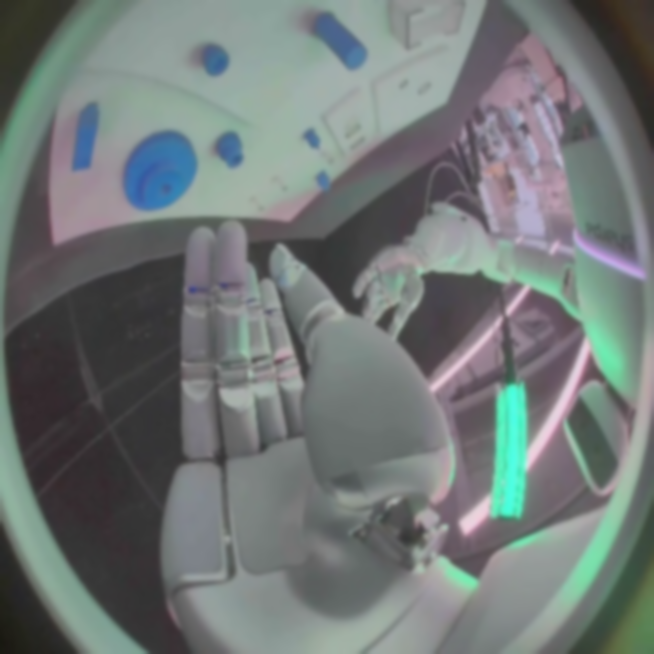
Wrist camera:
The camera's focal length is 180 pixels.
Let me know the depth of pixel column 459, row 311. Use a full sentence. The depth at pixel column 459, row 311 is 108.9 centimeters.
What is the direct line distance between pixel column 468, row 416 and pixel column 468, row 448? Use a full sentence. The distance separating pixel column 468, row 416 and pixel column 468, row 448 is roughly 42.2 centimeters.
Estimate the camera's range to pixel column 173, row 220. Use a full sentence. The camera sees pixel column 173, row 220 at a depth of 15.0 centimeters.
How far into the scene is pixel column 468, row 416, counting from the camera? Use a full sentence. The estimated depth of pixel column 468, row 416 from the camera is 211.3 centimeters.
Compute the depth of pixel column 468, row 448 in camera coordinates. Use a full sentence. In this image, the depth of pixel column 468, row 448 is roughly 185.1 centimeters.
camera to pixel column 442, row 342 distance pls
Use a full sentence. The distance between the lens and pixel column 442, row 342 is 115.9 centimeters.
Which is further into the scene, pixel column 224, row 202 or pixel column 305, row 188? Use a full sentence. Between pixel column 224, row 202 and pixel column 305, row 188, the object deeper in the scene is pixel column 305, row 188.
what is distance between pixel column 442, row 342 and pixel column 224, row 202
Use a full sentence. The vector from pixel column 442, row 342 to pixel column 224, row 202 has a length of 141.1 centimeters.
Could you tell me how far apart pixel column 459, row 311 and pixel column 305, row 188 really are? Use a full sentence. The segment joining pixel column 459, row 311 and pixel column 305, row 188 has a length of 130.0 centimeters.
